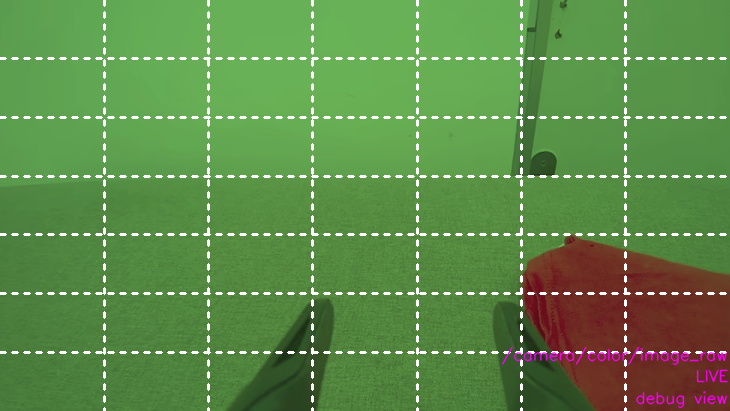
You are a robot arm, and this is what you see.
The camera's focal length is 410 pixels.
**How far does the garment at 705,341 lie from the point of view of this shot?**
0.201m

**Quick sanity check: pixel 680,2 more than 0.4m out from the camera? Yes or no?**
yes

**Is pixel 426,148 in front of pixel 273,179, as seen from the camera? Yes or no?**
no

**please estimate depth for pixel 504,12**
0.547m

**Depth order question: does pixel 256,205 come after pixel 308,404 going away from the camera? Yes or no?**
yes

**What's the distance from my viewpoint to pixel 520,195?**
0.408m

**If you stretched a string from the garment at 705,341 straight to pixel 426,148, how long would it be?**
0.512m

